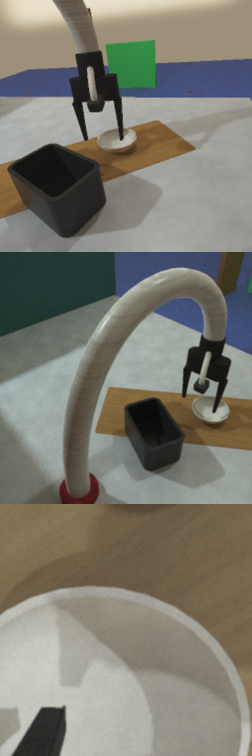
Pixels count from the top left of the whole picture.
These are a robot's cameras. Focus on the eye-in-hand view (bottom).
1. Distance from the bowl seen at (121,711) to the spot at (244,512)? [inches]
approx. 3.6 in
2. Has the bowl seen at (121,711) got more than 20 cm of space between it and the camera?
no
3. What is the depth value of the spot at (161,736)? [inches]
approx. 6.1 in
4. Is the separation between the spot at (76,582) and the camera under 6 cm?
no
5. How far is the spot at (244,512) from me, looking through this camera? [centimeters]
approx. 13.6 cm
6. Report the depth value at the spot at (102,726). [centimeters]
approx. 15.4 cm
